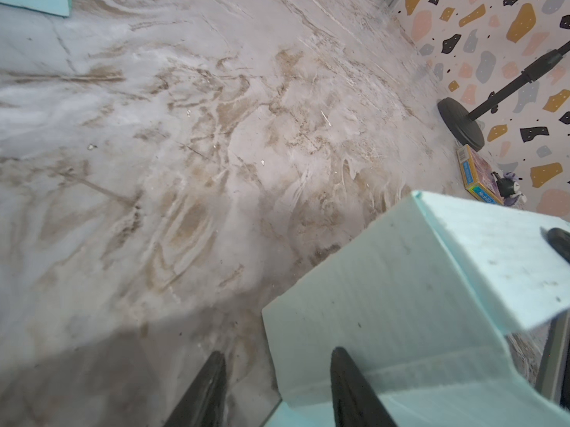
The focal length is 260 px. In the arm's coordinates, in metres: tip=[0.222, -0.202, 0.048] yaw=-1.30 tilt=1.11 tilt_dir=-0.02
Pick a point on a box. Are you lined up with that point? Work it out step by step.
Box: pixel (480, 184)
Going straight down, the gripper lands at: (233, 377)
Offset right in the picture ≈ 0.350 m
Offset up in the picture ≈ 0.231 m
Picture right, in the arm's axes = (cos(yaw), sin(yaw)) = (cos(-1.30), sin(-1.30)) = (0.267, -0.964)
Picture up, in the arm's axes = (-sin(yaw), cos(yaw)) = (0.964, 0.267)
Move = offset right × picture right + offset up × picture up = 0.350 × (0.267, -0.964) + 0.231 × (0.964, 0.267) = (0.316, -0.276) m
Goal = tip + move = (0.222, -0.202) + (0.316, -0.276) = (0.538, -0.478) m
Length of the move = √(0.316² + (-0.276)²) = 0.420 m
Lined up (within 0.02 m)? 0.420 ≥ 0.02, so no
